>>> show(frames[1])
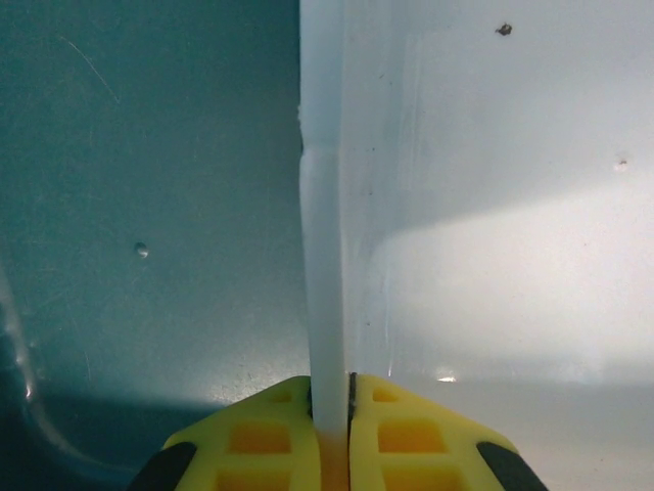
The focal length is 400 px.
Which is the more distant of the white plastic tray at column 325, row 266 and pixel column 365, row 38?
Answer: pixel column 365, row 38
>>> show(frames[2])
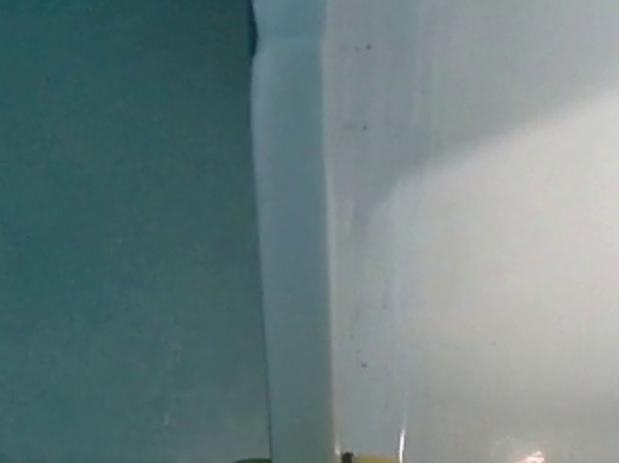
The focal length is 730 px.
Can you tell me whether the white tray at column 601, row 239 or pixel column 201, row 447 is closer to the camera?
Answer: the white tray at column 601, row 239
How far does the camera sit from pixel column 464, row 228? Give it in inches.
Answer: 5 inches
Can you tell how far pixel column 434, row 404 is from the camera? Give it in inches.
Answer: 6 inches
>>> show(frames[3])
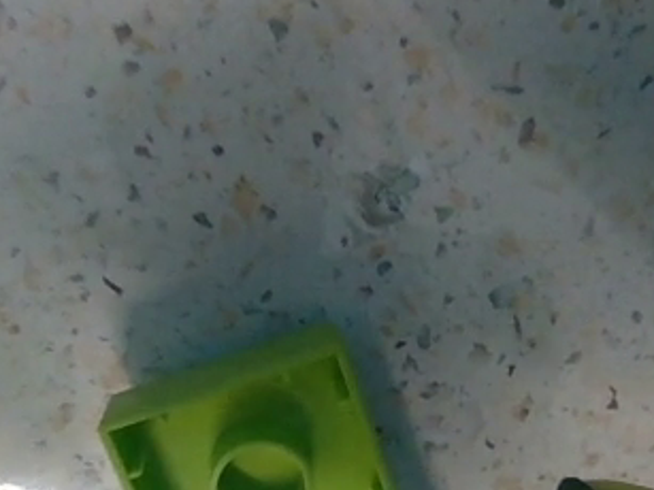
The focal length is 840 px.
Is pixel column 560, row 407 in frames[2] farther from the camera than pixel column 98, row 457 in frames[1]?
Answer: nope
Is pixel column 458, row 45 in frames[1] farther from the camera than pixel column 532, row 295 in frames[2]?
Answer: nope
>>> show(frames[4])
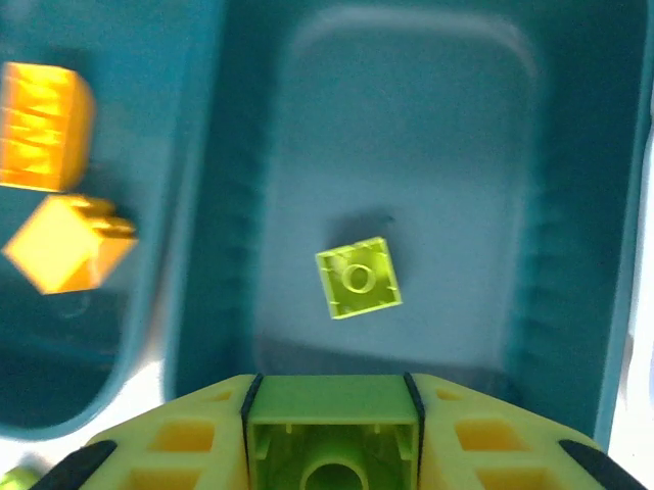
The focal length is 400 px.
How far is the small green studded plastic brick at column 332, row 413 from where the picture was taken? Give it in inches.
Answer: 3 inches
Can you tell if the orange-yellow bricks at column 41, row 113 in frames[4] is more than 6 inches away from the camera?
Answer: yep
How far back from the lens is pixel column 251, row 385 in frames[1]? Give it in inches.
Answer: 6 inches
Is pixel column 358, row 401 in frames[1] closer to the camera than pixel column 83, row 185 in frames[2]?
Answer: yep
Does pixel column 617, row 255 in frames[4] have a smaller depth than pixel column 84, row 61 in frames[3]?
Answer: nope
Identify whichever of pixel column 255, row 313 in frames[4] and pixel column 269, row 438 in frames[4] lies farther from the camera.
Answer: pixel column 255, row 313 in frames[4]
